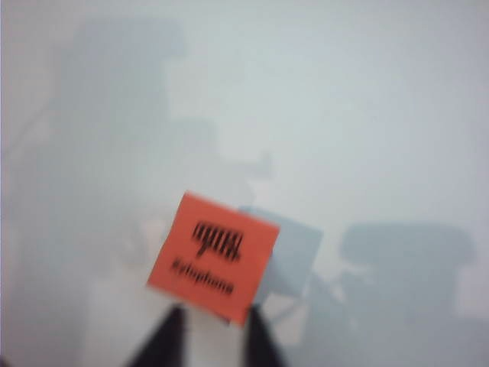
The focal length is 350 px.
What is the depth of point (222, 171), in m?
0.272
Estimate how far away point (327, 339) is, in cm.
25.1
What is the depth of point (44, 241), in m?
0.279
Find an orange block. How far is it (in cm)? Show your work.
Pixel: (216, 250)
Endpoints: (195, 304), (232, 209)
Size in pixels = √((232 - 195)² + (304 - 209)²) = 102 px
Physical size ≈ 4.8 cm
Depth = focal length · physical size / size in pixels = 350 · 4.8 / 102 = 16.5 cm
